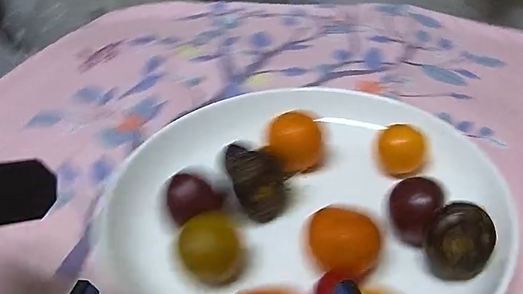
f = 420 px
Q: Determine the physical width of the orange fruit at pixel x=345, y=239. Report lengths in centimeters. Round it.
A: approx. 4 cm
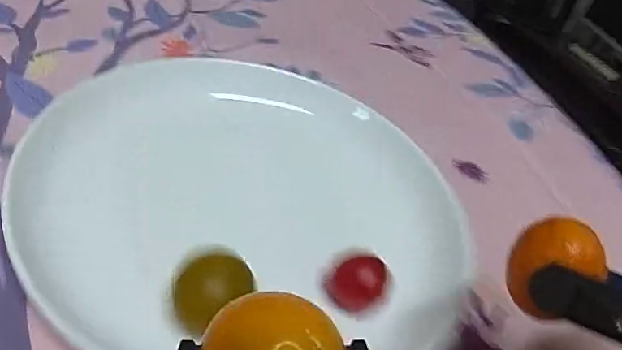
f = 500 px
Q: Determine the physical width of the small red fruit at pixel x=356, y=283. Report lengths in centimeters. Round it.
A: approx. 3 cm
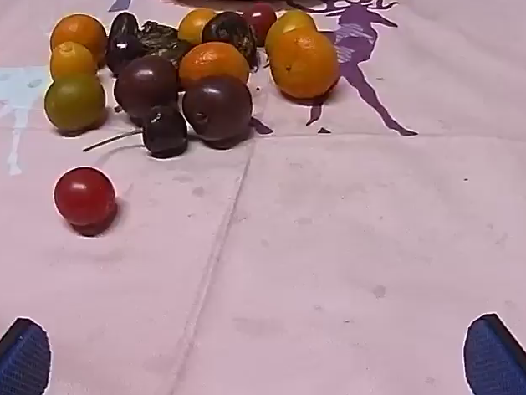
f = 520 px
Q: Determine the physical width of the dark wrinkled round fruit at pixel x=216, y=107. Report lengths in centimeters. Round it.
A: approx. 4 cm
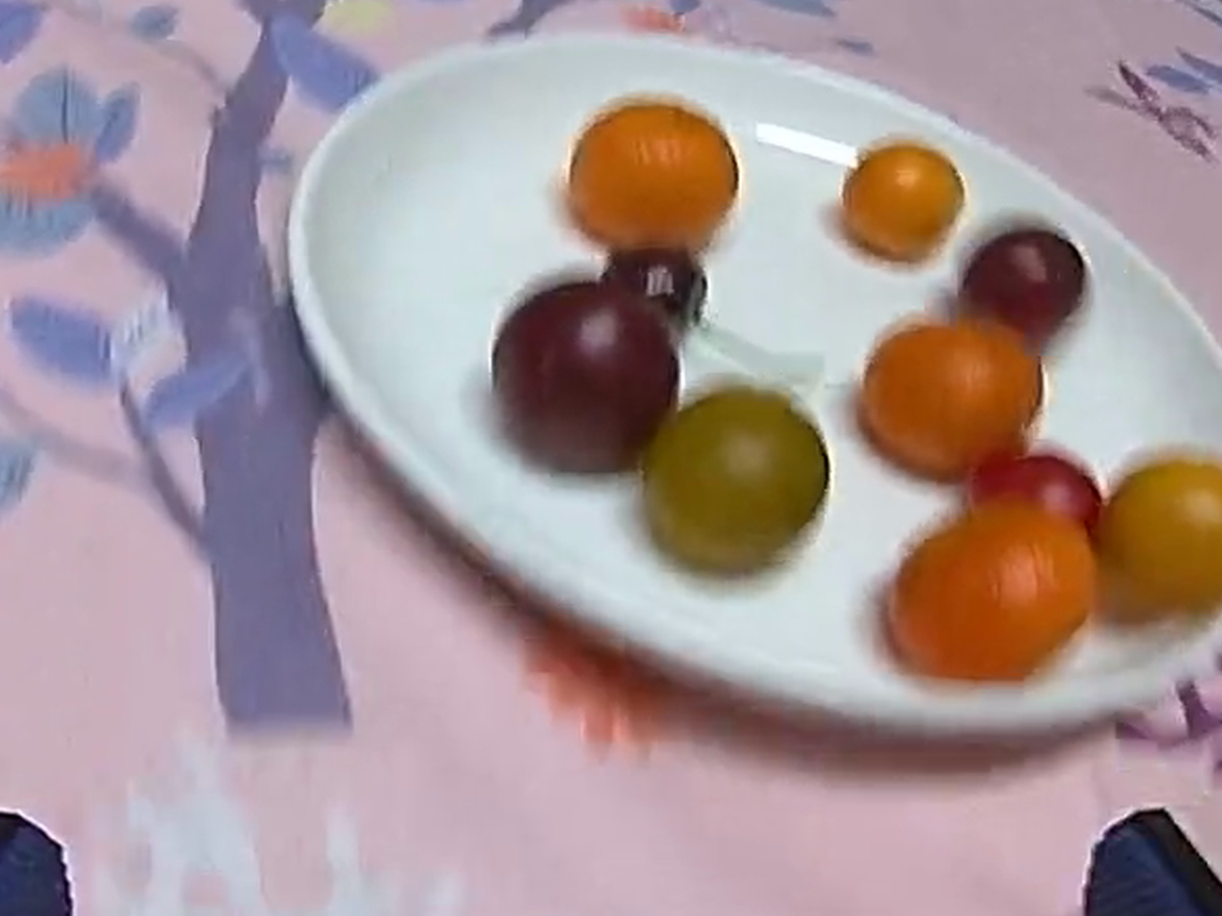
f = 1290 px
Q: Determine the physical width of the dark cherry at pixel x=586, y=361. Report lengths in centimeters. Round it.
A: approx. 4 cm
